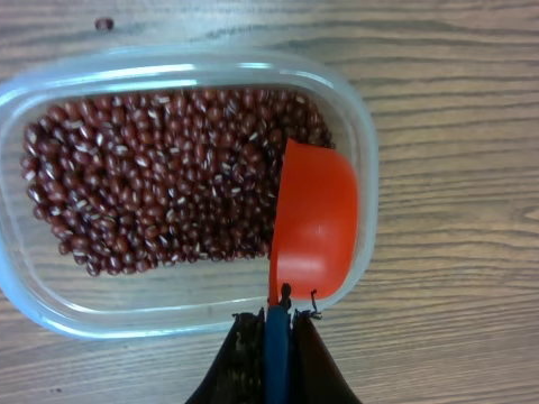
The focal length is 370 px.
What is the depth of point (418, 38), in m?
0.21
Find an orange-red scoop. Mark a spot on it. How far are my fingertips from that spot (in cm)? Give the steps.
Where the fingertips would meet: pixel (284, 334), depth ≈ 9.5 cm
Orange-red scoop: pixel (317, 211), depth ≈ 12.0 cm
Ahead = object depth − fingertip depth = 12.0 − 9.5 = 2.5 cm
Right of the fingertips ≈ 1.1 cm
Down from the fingertips ≈ -3.1 cm
Distance = √(ahead² + right² + down²) = √(2.5² + 1.1² + (-3.1)²) = 4.1 cm
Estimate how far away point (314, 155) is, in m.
0.13
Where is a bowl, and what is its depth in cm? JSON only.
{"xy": [180, 299], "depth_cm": 24.0}
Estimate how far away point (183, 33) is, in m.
0.19
